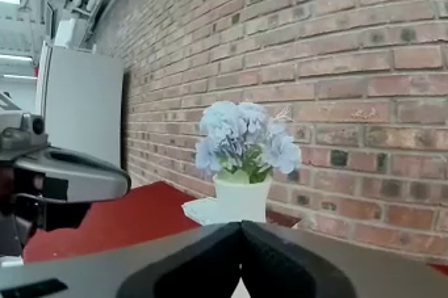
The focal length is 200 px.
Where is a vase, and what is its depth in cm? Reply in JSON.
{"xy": [239, 201], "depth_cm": 23.5}
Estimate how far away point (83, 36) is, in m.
2.536
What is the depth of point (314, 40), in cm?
49.0
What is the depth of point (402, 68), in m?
0.357
